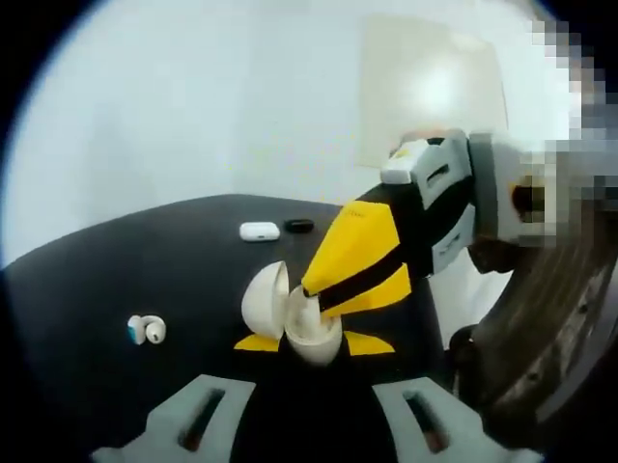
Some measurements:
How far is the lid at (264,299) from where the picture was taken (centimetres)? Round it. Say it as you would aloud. nine centimetres
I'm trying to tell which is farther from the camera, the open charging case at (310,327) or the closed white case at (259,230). the closed white case
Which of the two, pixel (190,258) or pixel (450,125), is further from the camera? pixel (450,125)
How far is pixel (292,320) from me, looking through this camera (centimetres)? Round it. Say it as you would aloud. nine centimetres
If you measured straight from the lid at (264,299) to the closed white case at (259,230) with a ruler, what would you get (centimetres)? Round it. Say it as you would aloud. twenty-three centimetres
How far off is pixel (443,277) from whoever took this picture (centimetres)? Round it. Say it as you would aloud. sixty-six centimetres
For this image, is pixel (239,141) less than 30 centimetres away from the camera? nope
